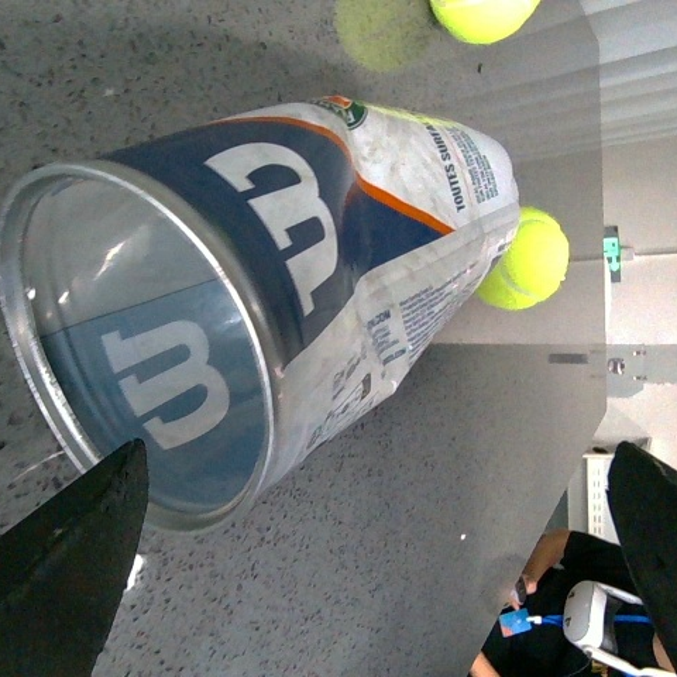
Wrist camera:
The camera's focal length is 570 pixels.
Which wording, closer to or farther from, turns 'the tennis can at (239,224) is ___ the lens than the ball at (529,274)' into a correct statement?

closer to

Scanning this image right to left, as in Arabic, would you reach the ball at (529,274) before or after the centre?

before

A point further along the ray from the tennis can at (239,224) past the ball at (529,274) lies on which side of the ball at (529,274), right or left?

right

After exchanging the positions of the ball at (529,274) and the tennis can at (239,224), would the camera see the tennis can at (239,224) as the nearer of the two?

no

